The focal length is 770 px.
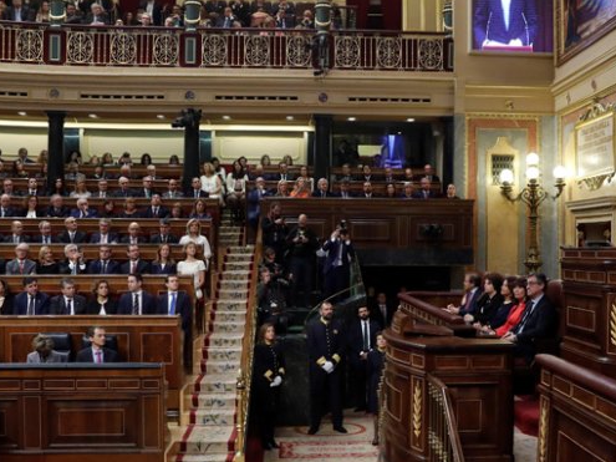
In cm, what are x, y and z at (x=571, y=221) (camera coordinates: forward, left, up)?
(1173, -410, 16)

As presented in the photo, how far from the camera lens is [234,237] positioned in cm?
1196

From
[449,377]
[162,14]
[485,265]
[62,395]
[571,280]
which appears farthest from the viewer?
[162,14]

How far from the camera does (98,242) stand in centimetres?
1034

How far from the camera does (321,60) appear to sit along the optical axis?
14097 millimetres

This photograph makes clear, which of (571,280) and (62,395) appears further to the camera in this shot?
(62,395)

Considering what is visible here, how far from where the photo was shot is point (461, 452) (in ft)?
11.7

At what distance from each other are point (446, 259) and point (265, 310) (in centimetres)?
384

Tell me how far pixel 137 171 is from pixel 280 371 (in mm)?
7664

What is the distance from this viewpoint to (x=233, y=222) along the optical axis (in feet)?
41.3

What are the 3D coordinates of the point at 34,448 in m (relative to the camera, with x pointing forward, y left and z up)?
(6.68, 2.32, -1.86)

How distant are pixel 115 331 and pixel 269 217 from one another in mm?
4165

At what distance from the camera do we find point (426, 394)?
4.36 metres

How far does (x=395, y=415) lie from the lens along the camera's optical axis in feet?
15.8

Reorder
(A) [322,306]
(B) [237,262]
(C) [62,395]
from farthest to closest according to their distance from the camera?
1. (B) [237,262]
2. (A) [322,306]
3. (C) [62,395]

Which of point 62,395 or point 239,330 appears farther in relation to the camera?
point 239,330

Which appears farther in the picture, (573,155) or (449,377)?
(573,155)

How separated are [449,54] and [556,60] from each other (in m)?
2.10

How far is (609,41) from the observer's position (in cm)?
1024

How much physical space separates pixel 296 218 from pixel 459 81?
3.91 metres

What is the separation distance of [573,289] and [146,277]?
5077 millimetres

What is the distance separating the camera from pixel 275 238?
11.2m

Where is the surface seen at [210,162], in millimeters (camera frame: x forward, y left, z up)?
(13386, 1638, 1159)
